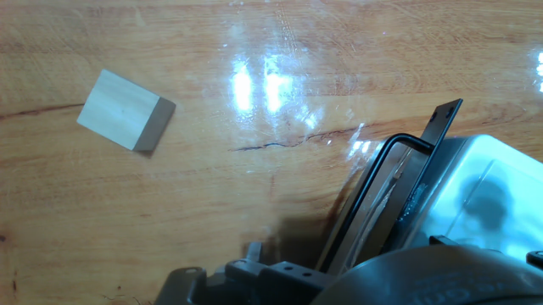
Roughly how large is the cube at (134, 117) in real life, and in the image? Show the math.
True size ≈ 7.9 cm
Edges: (89, 95), (162, 131)
Apparent size = √((162 - 89)² + (131 - 95)²) = 81 px
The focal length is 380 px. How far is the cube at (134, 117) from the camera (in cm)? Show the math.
Depth = focal length · true size / apparent size = 380 · 7.9 / 81 = 37.1 cm
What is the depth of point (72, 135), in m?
0.426
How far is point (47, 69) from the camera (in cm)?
42.5
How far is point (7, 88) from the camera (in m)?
0.425
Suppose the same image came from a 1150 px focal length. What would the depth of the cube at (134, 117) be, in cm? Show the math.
Depth = focal length · true size / apparent size = 1150 · 7.9 / 81 = 112.2 cm
